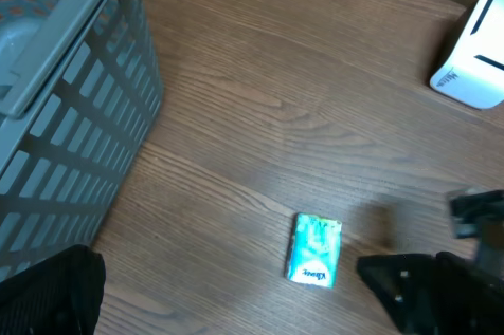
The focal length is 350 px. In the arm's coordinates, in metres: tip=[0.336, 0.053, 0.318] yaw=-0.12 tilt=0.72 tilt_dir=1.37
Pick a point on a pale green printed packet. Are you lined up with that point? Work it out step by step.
Pale green printed packet: pixel (315, 250)
Spot straight below the gripper: (242, 244)
Gap right in the picture ~ 0.080 m
Gap up in the picture ~ -0.006 m
Picture right, in the arm's axes = (cos(yaw), sin(yaw)) = (cos(-0.12), sin(-0.12)) = (0.993, -0.120)
Picture up, in the arm's axes = (-sin(yaw), cos(yaw)) = (0.120, 0.993)
Move = gap right * picture right + gap up * picture up = 0.080 * (0.993, -0.120) + (-0.006) * (0.120, 0.993) = (0.079, -0.016) m
Goal = tip + move = (0.336, 0.053) + (0.079, -0.016) = (0.415, 0.037) m
Distance to move = sqrt(0.079**2 + (-0.016)**2) = 0.081 m
Lined up (within 0.02 m)? 0.081 >= 0.02, so no
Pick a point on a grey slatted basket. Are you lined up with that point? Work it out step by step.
Grey slatted basket: pixel (43, 86)
Spot straight below the gripper: (242, 244)
Gap right in the picture ~ -0.100 m
Gap up in the picture ~ 0.077 m
Picture right, in the arm's axes = (cos(yaw), sin(yaw)) = (cos(-0.12), sin(-0.12)) = (0.993, -0.120)
Picture up, in the arm's axes = (-sin(yaw), cos(yaw)) = (0.120, 0.993)
Move = gap right * picture right + gap up * picture up = -0.100 * (0.993, -0.120) + 0.077 * (0.120, 0.993) = (-0.090, 0.088) m
Goal = tip + move = (0.336, 0.053) + (-0.090, 0.088) = (0.246, 0.141) m
Distance to move = sqrt((-0.090)**2 + 0.088**2) = 0.126 m
Lined up (within 0.02 m)? 0.126 >= 0.02, so no
